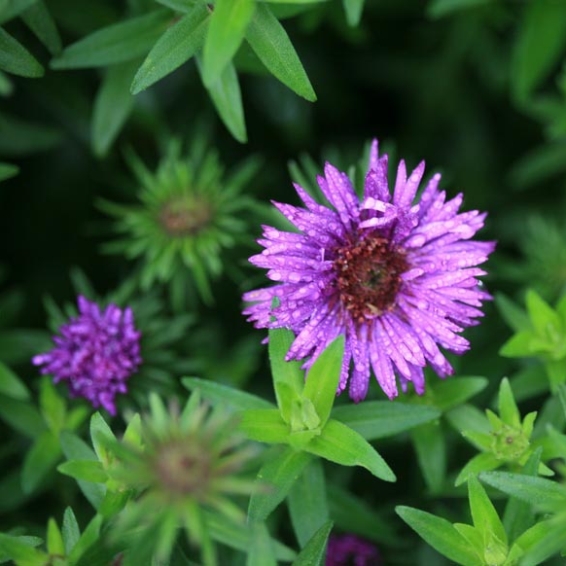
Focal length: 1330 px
Measure how far the point at [417, 150] and the green leaf seen at [116, 43] are from each other. Report lengths in cm.
I'd say 9.0 centimeters.

Estimate the distance between the camera and the flower center disc seen at [369, 276]. Report lengths in cm.
Depth: 20.8 centimeters.

Does the camera see the small purple flower cluster seen at [94, 353] at a greater distance than the point at [417, 150]? Reply YES or NO.
NO.

From this vantage point, how far off is the purple aster flower seen at [373, 277]? Report lengths in cm.
Somewhere near 20.9 centimeters.

Say whether the point at [404, 369] is located less than 30 centimeters from the camera that shot this. Reply YES or NO.
YES.

